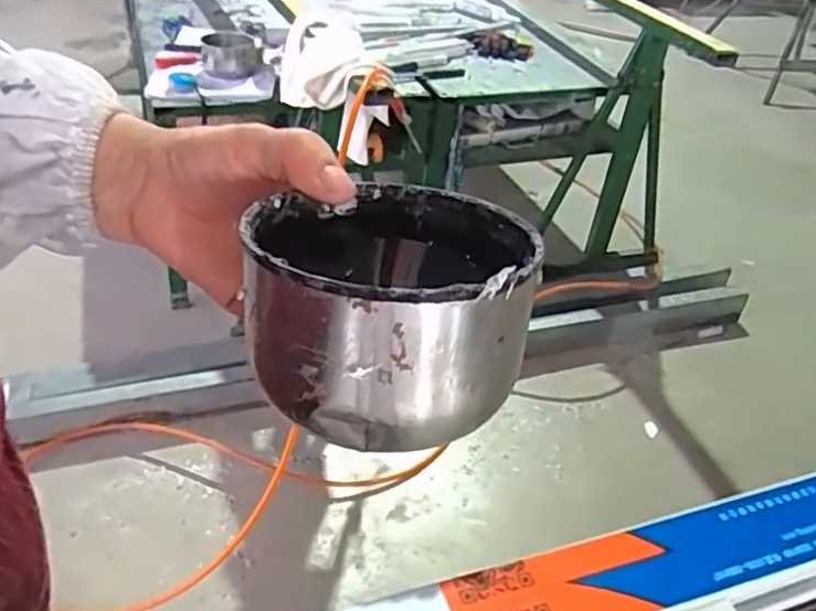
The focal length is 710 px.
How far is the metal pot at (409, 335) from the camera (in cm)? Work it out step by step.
Edge pixels: (244, 316), (531, 316)
True size: about 10.2 cm
Size in pixels = 531 - 244 = 287 px
Distance from the camera = focal length * true size / size in pixels = 710 * 10.2 / 287 = 25.2 cm
